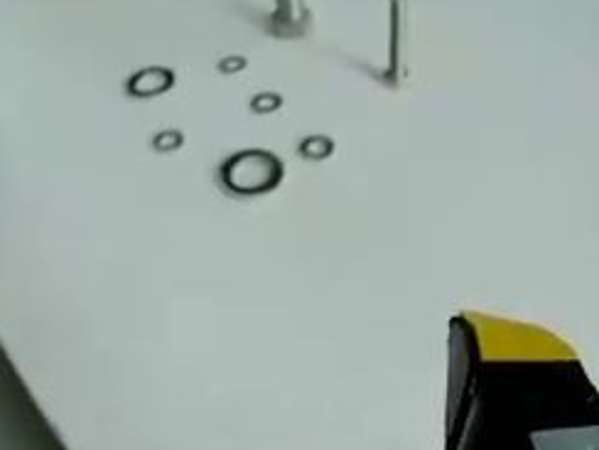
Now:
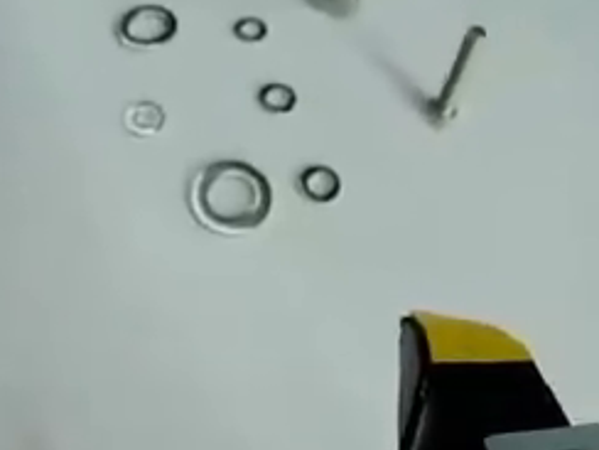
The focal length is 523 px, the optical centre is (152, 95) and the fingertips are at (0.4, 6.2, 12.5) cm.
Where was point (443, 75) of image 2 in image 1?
[387, 46]
